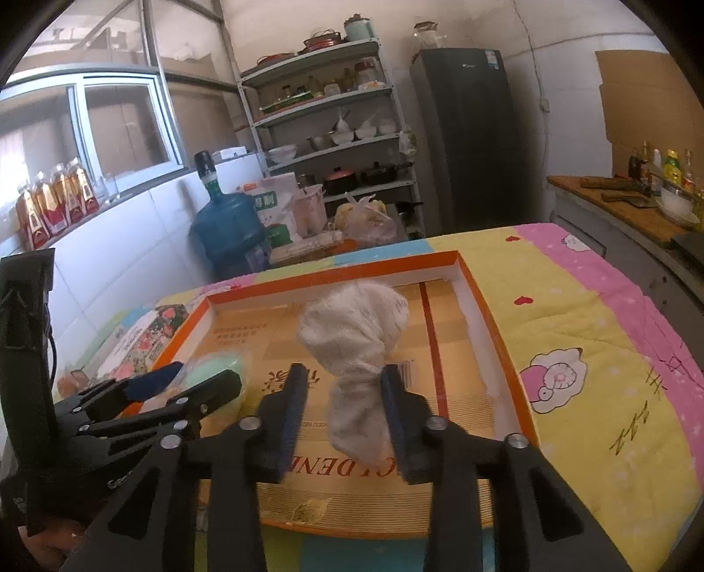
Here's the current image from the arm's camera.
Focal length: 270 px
How much distance separates the camera from the spot at pixel <159, 186>?
A: 39.6 cm
B: 74.4 cm
C: 139.7 cm
D: 262.5 cm
B
Please compute the straight-line distance between the spot at pixel <344, 427> and the tray at <488, 326>.
A: 24.0 cm
B: 11.9 cm
B
Can you tell how much farther the camera is from the spot at pixel <329, 282> than from the tray at <488, 326>?
A: 2.4 cm
B: 5.1 cm
C: 1.1 cm
D: 10.9 cm
D
